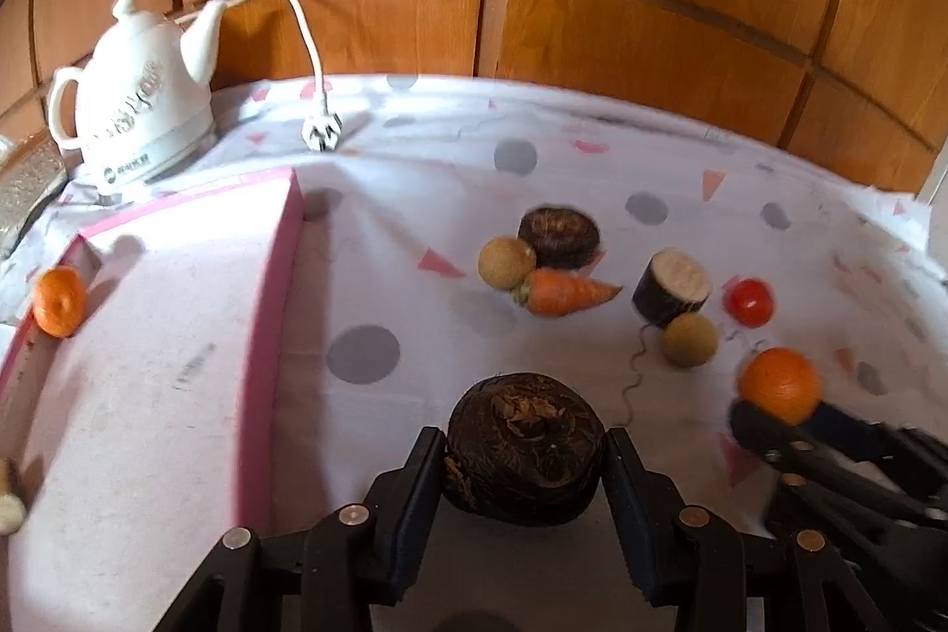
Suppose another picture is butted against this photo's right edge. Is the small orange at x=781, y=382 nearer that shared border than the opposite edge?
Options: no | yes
yes

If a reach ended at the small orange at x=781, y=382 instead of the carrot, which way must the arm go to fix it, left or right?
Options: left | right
left

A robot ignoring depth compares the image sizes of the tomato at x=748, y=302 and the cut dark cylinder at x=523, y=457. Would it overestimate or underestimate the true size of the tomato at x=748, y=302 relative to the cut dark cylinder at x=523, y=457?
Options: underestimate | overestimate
underestimate

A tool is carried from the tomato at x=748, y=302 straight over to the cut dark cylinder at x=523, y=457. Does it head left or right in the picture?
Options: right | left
left

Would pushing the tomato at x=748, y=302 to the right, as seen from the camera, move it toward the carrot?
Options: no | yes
no

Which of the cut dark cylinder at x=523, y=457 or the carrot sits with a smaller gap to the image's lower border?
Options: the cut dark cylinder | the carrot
the cut dark cylinder

